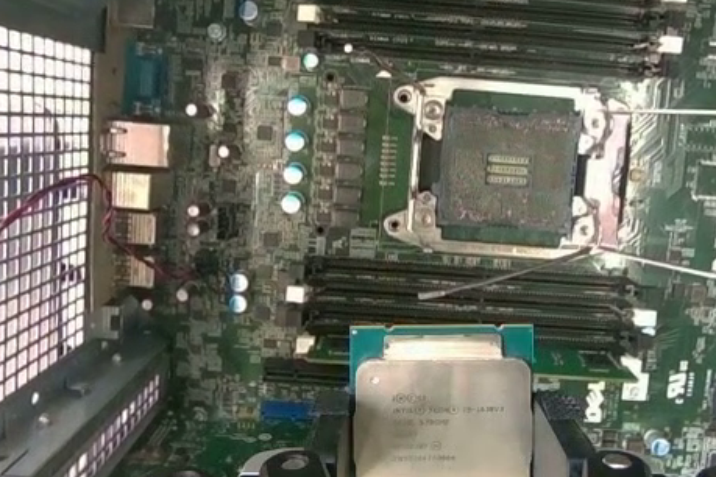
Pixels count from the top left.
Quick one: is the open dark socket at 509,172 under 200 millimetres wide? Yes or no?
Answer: Yes.
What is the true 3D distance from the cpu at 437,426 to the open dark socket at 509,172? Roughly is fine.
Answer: 143 millimetres.
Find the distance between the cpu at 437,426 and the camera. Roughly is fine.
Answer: 146 millimetres.
